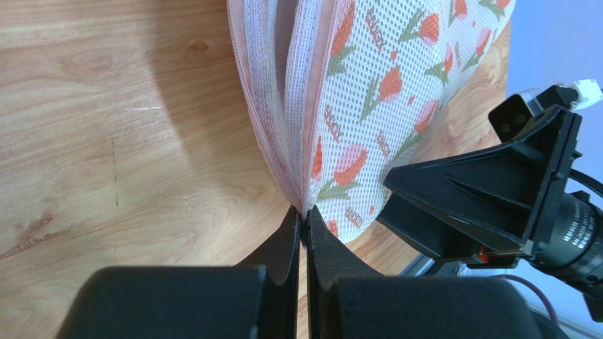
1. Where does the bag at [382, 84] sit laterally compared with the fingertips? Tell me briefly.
Relative to the jaws, the side-to-side position of the bag at [382, 84] is 4.3 cm right.
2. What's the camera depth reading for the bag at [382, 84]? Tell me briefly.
From the viewpoint of this photo, the bag at [382, 84] is 17.0 cm away.
